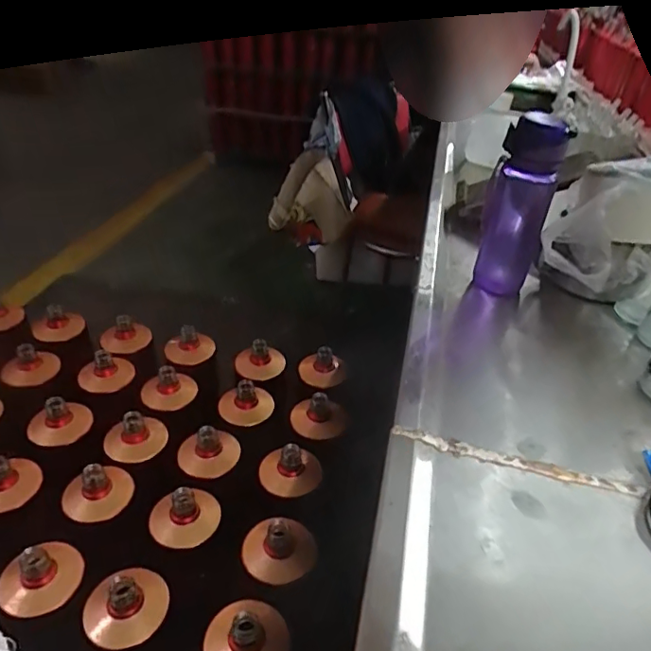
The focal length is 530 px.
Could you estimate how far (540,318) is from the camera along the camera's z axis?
714 mm

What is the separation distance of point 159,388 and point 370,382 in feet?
1.00

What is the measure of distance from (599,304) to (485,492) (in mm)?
462

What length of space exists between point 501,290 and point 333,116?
84.5cm

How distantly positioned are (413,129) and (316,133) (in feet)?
1.43

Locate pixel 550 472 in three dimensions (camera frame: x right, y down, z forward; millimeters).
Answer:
(209, 137, 496)

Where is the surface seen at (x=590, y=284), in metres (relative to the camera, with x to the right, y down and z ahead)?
(0.345, -0.053, 0.694)

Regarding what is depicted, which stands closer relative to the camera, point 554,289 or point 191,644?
point 191,644

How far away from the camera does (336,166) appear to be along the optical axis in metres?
1.49

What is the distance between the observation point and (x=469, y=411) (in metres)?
0.63

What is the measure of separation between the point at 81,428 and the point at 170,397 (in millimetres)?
123

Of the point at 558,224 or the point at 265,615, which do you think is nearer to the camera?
the point at 265,615

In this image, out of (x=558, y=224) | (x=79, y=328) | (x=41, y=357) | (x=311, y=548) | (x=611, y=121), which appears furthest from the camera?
(x=611, y=121)

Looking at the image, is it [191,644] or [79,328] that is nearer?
[191,644]

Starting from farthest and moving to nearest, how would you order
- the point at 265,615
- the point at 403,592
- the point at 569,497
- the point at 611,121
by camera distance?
the point at 611,121 → the point at 265,615 → the point at 569,497 → the point at 403,592

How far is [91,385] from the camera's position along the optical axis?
82.5 centimetres

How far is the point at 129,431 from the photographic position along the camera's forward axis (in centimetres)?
71.0

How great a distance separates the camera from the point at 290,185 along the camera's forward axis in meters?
1.45

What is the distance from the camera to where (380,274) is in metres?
1.81

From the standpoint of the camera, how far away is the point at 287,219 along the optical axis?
1447 millimetres

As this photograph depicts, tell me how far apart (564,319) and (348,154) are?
0.83 m

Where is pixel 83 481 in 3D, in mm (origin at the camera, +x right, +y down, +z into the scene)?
(-282, 182, 623)

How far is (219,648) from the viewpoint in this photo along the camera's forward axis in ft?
1.66
